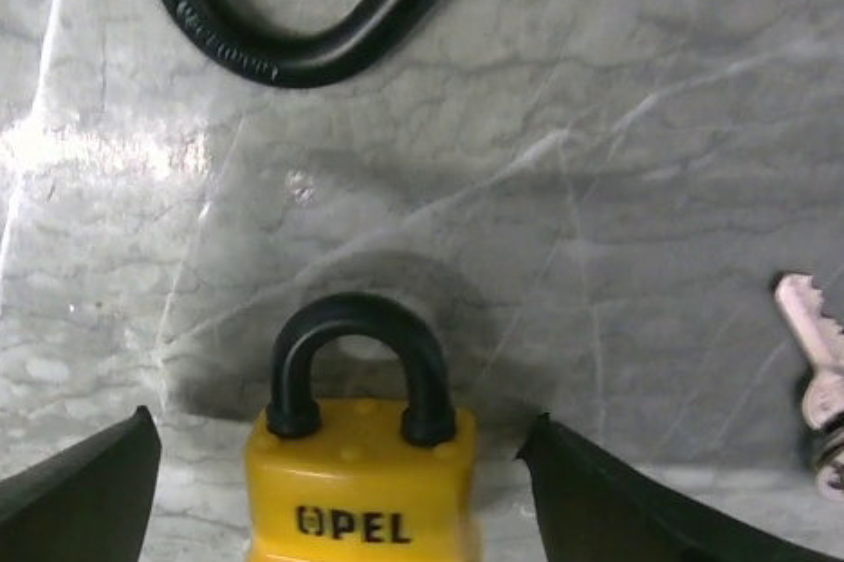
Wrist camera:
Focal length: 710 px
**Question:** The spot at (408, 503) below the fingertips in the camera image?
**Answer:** Yes.

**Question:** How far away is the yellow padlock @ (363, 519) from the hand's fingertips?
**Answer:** Estimated at 0.9 in.

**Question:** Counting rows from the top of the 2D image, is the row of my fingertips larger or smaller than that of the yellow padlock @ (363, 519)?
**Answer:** The row number is smaller for the fingertips.

